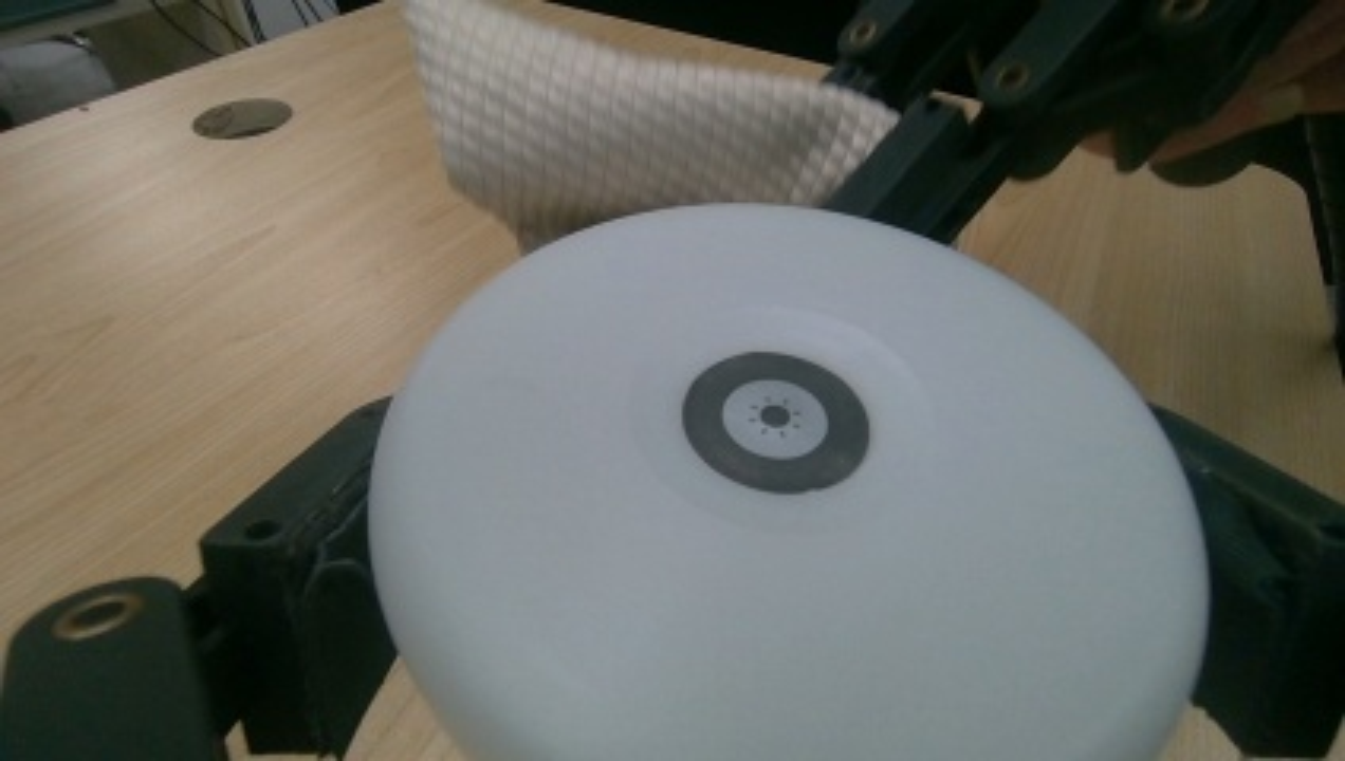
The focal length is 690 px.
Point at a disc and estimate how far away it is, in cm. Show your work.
Position in the image: (781, 515)
Edge pixels: (375, 483), (1184, 483)
Span in the image = 1184 - 375 = 809 px
True span: about 7.3 cm
Depth = focal length * true span / span in the image = 690 * 7.3 / 809 = 6.2 cm
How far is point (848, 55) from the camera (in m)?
0.126
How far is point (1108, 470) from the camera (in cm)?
6.1
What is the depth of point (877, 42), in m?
0.124
